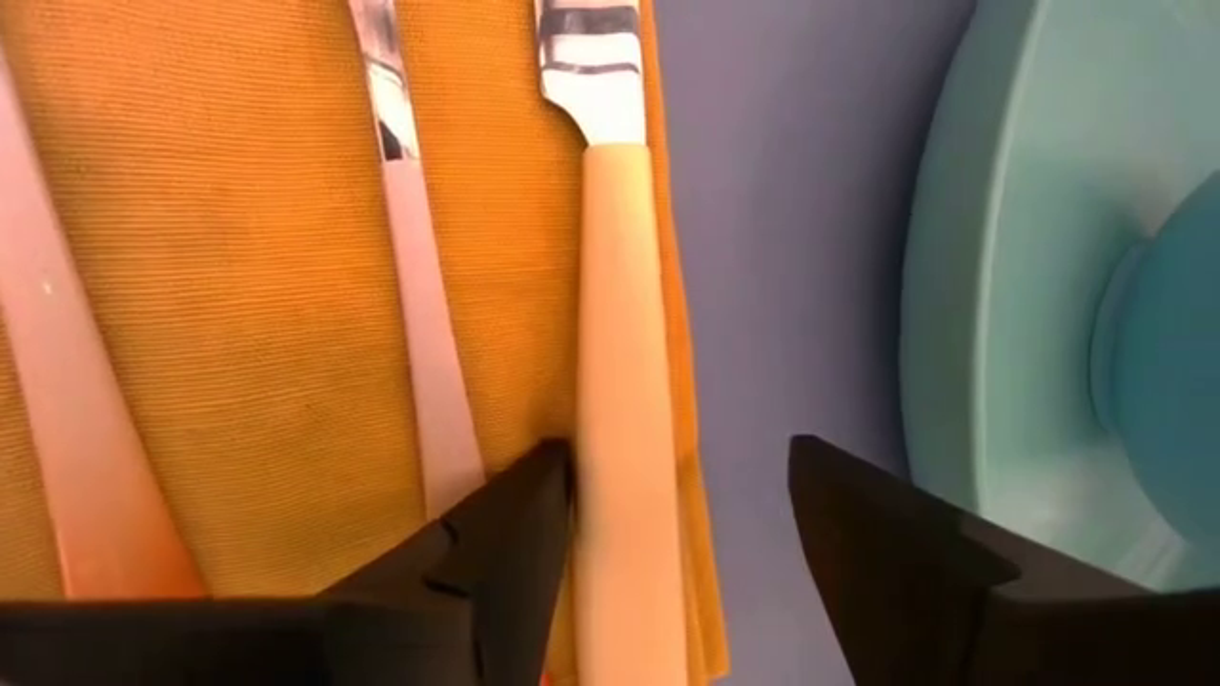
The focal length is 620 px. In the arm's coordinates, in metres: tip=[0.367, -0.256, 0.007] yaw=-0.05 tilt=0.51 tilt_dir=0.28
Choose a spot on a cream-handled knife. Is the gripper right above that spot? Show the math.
Cream-handled knife: pixel (622, 439)
Where the gripper would land: (671, 456)
Gap right in the image ≈ -0.011 m
Gap up in the image ≈ 0.006 m
Image right, in the arm's axes = (cos(yaw), sin(yaw)) = (cos(-0.05), sin(-0.05)) = (0.999, -0.050)
Image up, in the arm's axes = (-sin(yaw), cos(yaw)) = (0.050, 0.999)
Move = gap right × image right + gap up × image up = -0.011 × (0.999, -0.050) + 0.006 × (0.050, 0.999) = (-0.011, 0.007) m
Target = tip + move = (0.367, -0.256) + (-0.011, 0.007) = (0.356, -0.249) m
Length of the move = √((-0.011)² + 0.007²) = 0.013 m
Lined up (within 0.02 m)? 0.013 < 0.02, so yes
